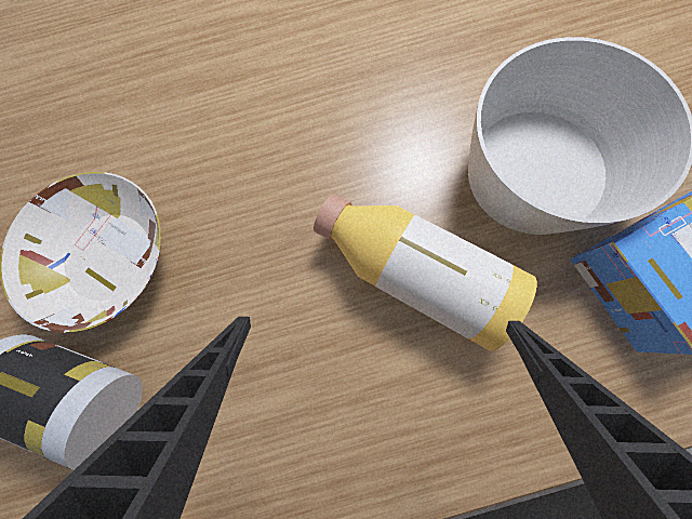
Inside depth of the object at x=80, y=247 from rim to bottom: 3 centimeters
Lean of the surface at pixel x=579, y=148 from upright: 90°
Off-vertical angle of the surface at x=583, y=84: 12°
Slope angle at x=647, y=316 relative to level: 90°
